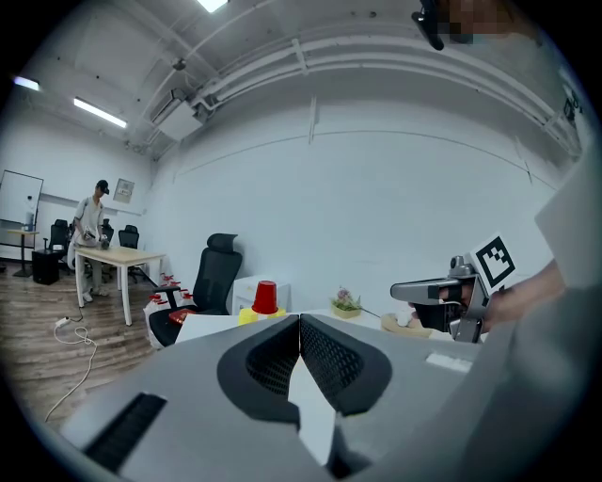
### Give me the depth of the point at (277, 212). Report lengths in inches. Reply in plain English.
From where the picture was taken, the point at (277, 212) is about 46.4 in away.

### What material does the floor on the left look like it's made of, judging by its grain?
Wood

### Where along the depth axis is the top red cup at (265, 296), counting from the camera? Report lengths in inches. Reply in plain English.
The distance from the camera to the top red cup at (265, 296) comes out to 14.3 in.

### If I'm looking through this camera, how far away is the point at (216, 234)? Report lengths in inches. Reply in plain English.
The depth of the point at (216, 234) is 47.5 in.

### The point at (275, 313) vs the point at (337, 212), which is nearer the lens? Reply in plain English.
Of the point at (275, 313) and the point at (337, 212), the shallower in depth is the point at (275, 313).

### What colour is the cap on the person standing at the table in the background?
Black

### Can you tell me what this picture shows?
A wide-angle view from a gripper in a white-walled room, with a red cup, a small plant and another hand-held gripper ahead, and a person standing at a table in the background.

